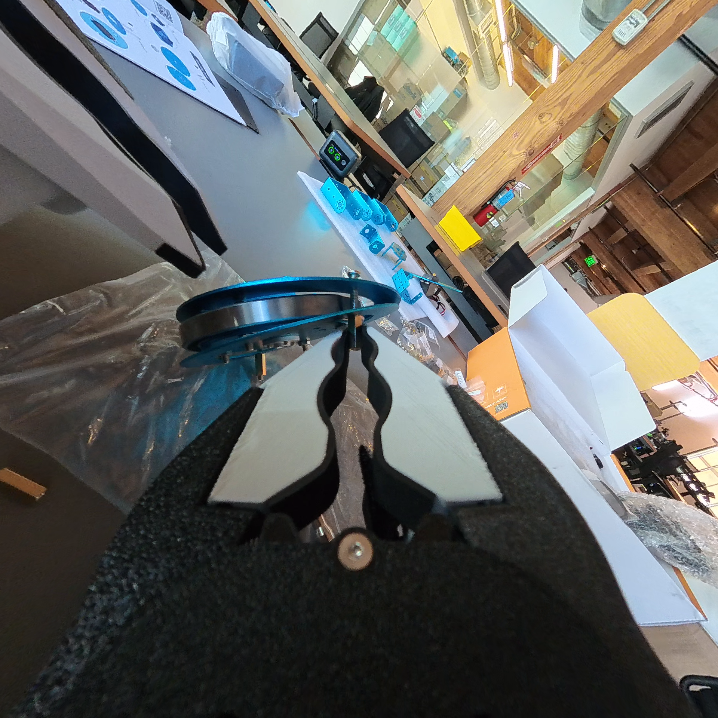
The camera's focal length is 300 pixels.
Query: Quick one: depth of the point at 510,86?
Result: 3.619 m.
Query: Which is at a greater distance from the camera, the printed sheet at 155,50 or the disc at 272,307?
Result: The printed sheet.
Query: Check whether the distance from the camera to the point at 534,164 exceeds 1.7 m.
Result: Yep.
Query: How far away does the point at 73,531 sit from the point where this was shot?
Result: 0.112 m.
